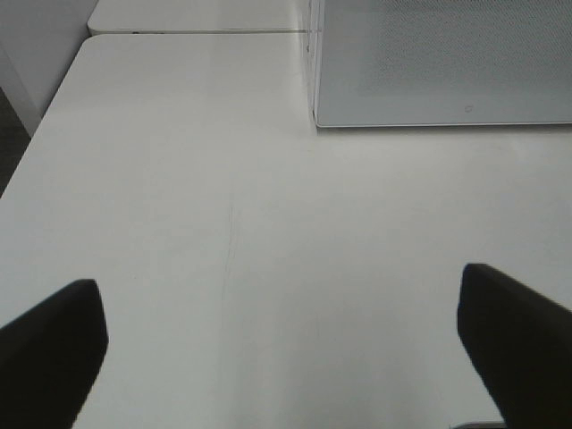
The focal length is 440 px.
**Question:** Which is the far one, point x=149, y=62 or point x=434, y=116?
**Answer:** Point x=149, y=62

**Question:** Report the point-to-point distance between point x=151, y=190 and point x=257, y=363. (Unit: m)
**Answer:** 0.227m

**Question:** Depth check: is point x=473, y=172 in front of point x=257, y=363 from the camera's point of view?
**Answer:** No

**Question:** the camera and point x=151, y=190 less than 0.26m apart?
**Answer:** No

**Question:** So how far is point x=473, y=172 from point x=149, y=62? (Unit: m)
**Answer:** 0.473m

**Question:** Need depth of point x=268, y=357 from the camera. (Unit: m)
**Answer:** 0.363m

